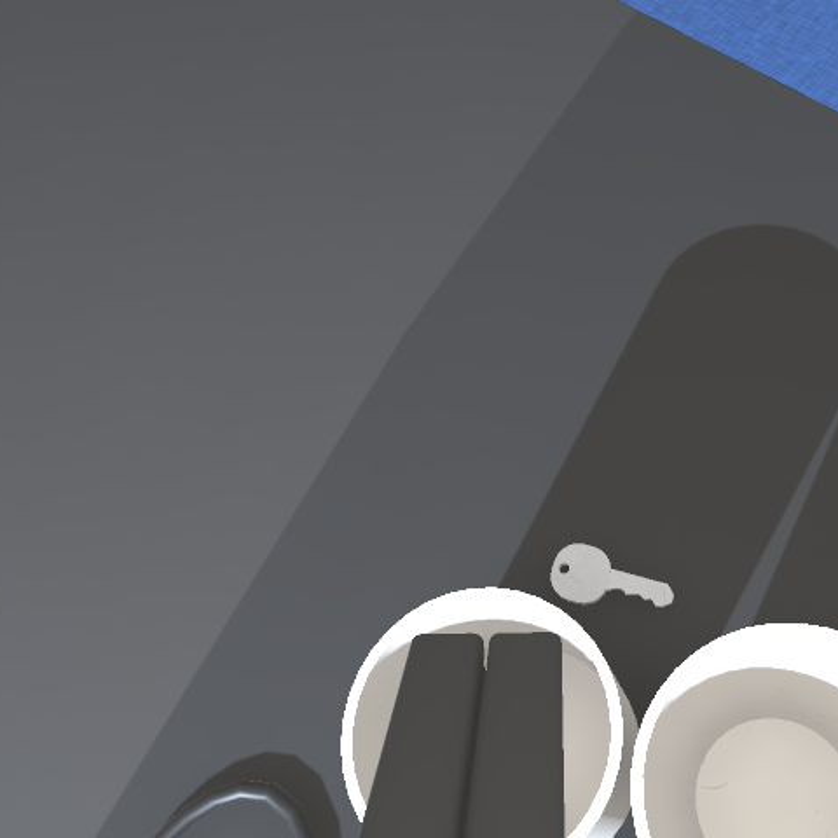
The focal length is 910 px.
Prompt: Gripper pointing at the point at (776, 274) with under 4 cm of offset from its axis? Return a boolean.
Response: False

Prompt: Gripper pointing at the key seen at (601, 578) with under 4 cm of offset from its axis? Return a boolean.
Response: False

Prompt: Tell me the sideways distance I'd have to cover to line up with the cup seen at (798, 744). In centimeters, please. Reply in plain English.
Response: To line the gripper up with the cup seen at (798, 744), it needs to move 8.9 cm to the right.

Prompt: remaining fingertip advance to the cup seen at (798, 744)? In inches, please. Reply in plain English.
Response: For the fingertips to be even with the cup seen at (798, 744), the arm must advance 5.7 in.

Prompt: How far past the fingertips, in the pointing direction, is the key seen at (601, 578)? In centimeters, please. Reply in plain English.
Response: Projected onto the approach axis, the distance from the fingertips to the key seen at (601, 578) comes to 19.0 cm.

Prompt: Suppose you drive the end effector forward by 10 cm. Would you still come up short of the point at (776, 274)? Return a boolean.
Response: True

